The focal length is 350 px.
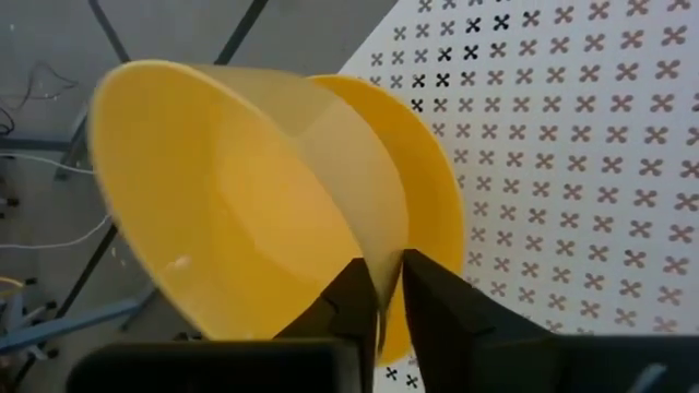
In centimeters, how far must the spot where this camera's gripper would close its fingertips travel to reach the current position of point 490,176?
7.8

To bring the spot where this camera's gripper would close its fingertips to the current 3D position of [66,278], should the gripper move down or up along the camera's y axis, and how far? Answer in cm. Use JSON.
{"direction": "down", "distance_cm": 48.8}

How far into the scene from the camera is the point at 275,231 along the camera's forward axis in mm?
163

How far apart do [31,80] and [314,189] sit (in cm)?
357.4

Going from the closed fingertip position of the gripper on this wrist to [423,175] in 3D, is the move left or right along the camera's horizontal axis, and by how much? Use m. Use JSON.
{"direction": "right", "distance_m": 0.023}

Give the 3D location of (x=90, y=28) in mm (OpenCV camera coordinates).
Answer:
(-1683, -1098, 2243)

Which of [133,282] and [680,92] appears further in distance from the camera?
[133,282]

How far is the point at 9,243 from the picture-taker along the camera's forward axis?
2.712 meters

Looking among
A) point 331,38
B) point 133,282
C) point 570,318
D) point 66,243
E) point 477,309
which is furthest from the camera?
point 66,243

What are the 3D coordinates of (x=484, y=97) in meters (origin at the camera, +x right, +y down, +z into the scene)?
(0.059, -0.046, 0.158)

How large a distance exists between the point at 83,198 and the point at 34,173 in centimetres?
67.4

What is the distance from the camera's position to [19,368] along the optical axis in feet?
8.032

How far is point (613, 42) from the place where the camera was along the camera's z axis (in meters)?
0.134

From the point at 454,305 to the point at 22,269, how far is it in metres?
3.512

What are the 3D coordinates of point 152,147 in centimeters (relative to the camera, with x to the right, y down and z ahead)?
(-8.1, -2.1, 14.2)

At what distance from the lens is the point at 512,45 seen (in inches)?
5.95

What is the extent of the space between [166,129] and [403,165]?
0.102 metres

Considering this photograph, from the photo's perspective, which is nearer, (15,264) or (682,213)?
(682,213)

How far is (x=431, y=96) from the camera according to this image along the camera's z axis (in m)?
0.169

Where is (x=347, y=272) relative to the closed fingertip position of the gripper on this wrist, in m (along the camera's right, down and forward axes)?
(-0.011, -0.001, -0.020)

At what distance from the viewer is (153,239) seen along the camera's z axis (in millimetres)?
156

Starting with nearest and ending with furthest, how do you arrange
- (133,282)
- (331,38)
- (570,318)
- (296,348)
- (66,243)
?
(296,348), (570,318), (331,38), (133,282), (66,243)

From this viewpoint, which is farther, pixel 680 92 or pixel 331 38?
pixel 331 38

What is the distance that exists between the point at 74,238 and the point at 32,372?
1009 millimetres

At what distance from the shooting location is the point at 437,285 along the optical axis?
79 mm

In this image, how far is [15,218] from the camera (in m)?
2.648

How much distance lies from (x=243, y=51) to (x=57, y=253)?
1.904 metres
